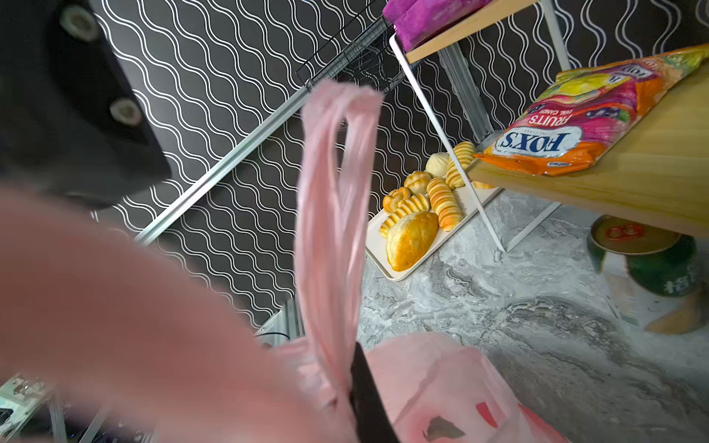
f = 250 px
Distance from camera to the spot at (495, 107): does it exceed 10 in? Yep.
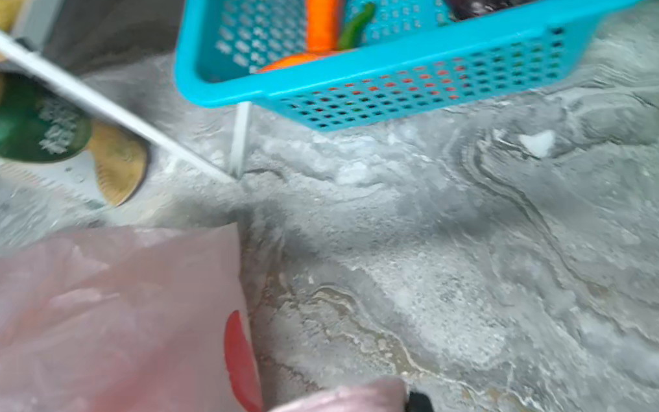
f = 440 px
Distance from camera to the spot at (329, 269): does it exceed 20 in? Nope.
